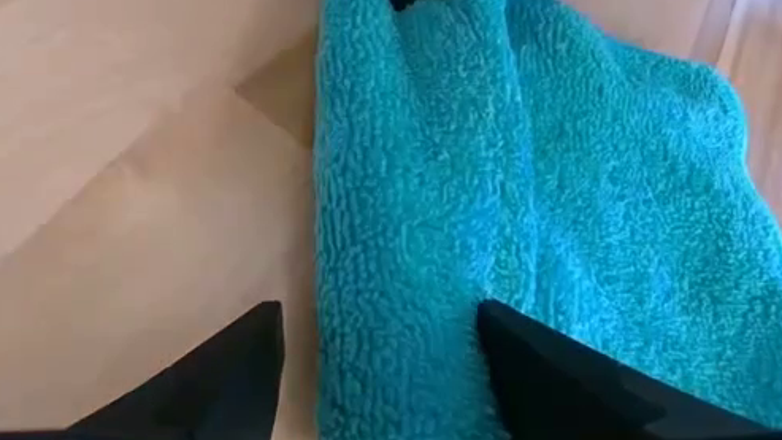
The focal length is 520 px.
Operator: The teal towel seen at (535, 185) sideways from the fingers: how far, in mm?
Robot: 45 millimeters right
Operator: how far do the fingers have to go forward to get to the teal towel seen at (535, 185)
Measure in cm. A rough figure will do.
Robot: 4 centimeters
